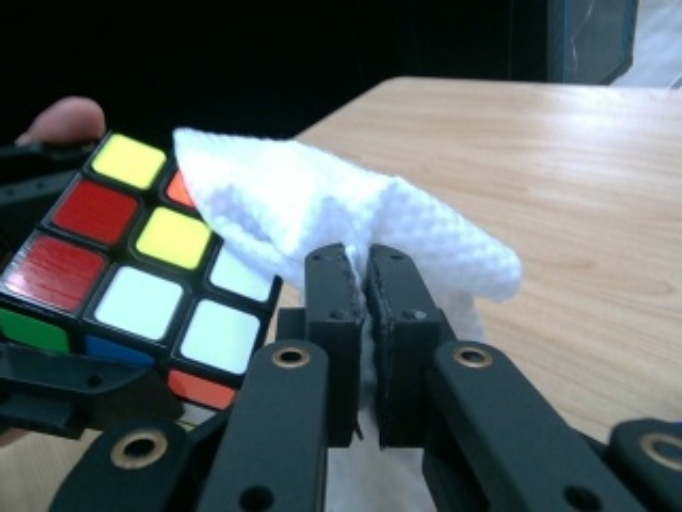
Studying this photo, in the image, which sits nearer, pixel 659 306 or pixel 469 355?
pixel 469 355

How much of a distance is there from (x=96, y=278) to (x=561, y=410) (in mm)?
210

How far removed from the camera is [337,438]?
0.077 metres

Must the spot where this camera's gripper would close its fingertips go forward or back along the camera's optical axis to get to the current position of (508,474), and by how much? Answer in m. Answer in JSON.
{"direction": "back", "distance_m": 0.063}

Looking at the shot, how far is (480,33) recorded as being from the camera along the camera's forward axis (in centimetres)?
126.4

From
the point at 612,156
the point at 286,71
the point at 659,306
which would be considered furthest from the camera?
the point at 286,71

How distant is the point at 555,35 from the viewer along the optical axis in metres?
1.326

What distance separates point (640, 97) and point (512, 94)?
0.384ft

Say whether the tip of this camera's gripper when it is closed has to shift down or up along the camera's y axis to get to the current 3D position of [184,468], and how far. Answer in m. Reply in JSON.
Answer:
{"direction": "down", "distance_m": 0.018}

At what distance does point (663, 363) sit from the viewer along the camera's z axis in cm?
22.8

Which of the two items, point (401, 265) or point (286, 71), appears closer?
point (401, 265)

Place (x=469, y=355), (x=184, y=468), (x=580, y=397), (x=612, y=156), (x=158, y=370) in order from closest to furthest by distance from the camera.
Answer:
(x=184, y=468)
(x=469, y=355)
(x=158, y=370)
(x=580, y=397)
(x=612, y=156)

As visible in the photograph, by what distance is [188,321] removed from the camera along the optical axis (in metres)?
0.110

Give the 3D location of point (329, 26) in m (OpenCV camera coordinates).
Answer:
(-0.033, -0.626, 1.260)

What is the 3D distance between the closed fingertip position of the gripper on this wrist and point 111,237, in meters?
0.061

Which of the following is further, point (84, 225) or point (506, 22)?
point (506, 22)

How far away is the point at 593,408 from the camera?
0.220 meters

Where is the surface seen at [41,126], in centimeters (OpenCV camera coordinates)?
(-10.5, -4.5, 15.6)

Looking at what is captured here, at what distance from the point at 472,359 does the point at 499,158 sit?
14.63 inches

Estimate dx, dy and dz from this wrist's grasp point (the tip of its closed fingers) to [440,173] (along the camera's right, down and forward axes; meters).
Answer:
(0.085, -0.079, 0.304)

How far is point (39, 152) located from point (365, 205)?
0.124 metres

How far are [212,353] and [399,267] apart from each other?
0.051 meters

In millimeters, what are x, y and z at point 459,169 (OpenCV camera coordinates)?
(103, -76, 414)

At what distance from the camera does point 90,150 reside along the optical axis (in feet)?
0.520

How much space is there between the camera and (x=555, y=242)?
0.312 m

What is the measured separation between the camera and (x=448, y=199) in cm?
38.2

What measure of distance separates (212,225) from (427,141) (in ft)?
1.291
